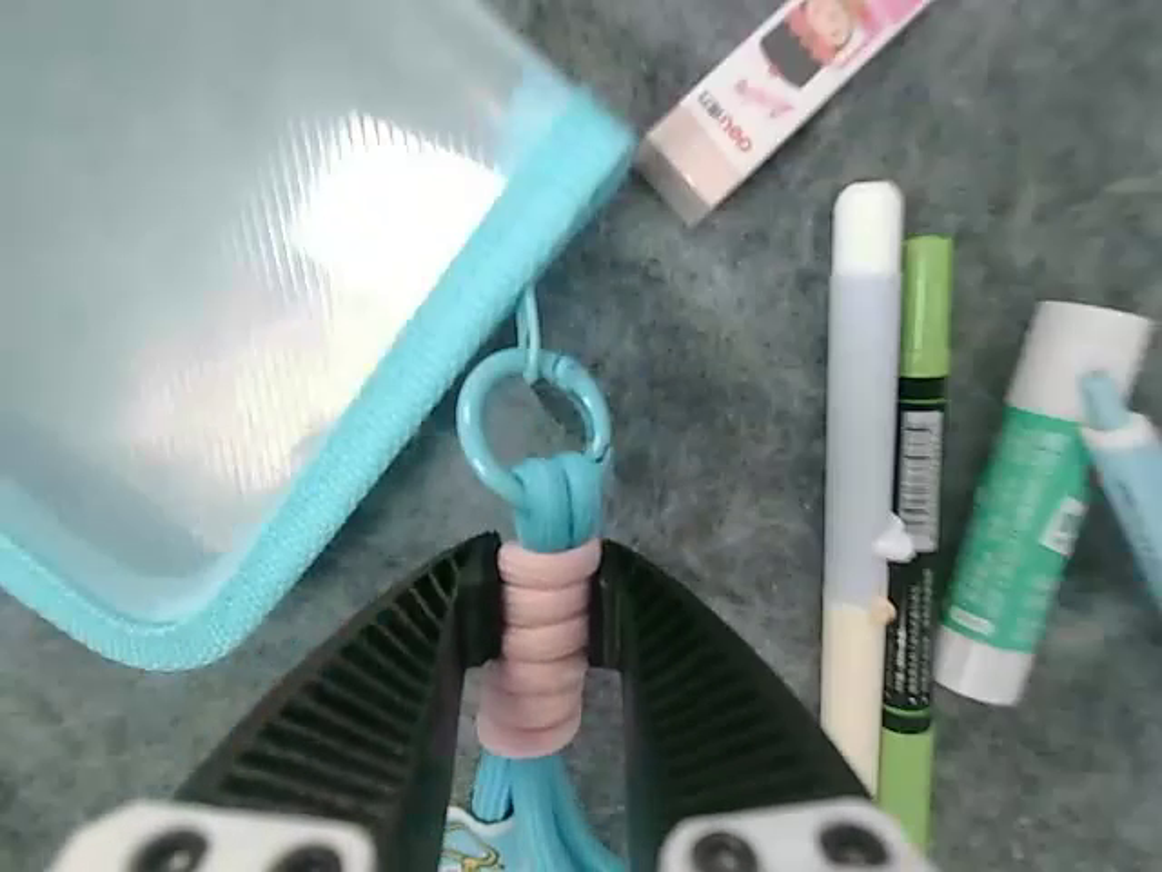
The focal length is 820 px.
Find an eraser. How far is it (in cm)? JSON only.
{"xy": [779, 82], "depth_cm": 14.1}
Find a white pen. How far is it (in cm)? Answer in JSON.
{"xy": [865, 456], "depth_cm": 16.6}
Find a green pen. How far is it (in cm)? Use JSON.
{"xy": [915, 475], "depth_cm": 16.8}
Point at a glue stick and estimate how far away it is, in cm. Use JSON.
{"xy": [1026, 507], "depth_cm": 16.2}
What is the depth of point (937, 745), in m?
0.19
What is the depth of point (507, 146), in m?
0.15
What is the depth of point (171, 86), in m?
0.15
